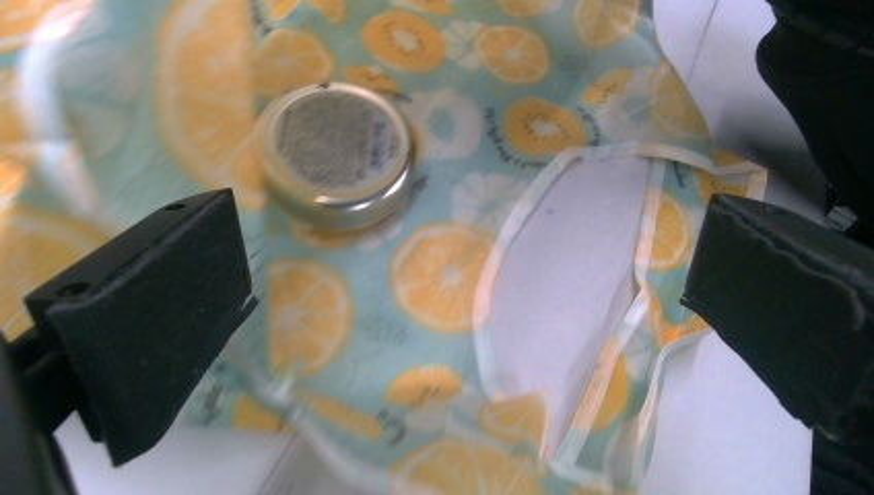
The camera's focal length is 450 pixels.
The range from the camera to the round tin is 19.0 cm.
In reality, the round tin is 5.9 cm wide.
